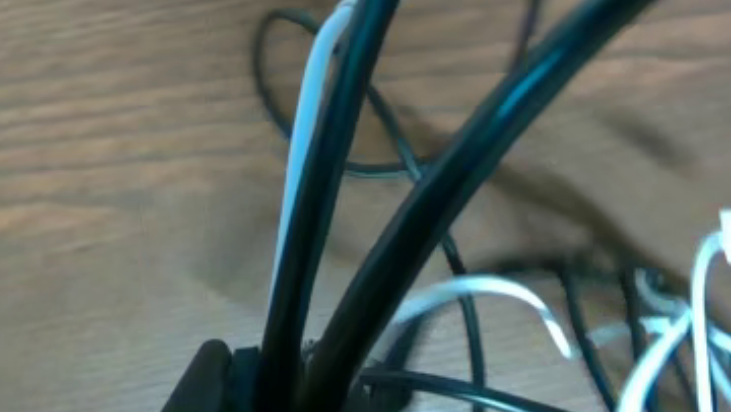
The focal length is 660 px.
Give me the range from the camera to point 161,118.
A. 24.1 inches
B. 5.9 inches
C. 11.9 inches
C.
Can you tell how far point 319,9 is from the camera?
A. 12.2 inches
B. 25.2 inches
A.
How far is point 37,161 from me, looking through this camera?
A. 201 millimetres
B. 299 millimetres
B.
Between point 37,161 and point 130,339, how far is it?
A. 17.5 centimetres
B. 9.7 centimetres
B.
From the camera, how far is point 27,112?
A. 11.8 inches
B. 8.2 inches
A.
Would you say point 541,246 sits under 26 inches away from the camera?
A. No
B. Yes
B.
